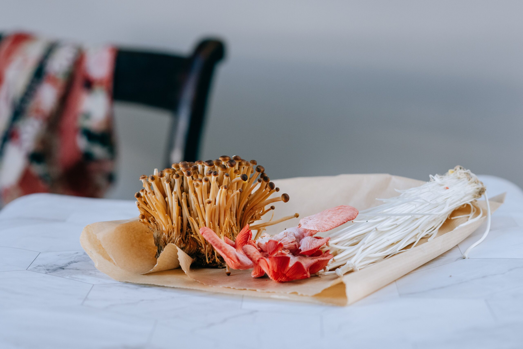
the brown enoki mushroom cluster @ (206, 203) depth (from camera): 46.0 centimeters.
the enoki mushroom @ (404, 221) depth (from camera): 51.0 centimeters.
the surface at (262, 190) depth (from camera): 49.8 centimeters.
the surface at (226, 224) depth (from camera): 47.5 centimeters.
the surface at (245, 222) depth (from camera): 49.8 centimeters.
the surface at (207, 258) depth (from camera): 47.0 centimeters.
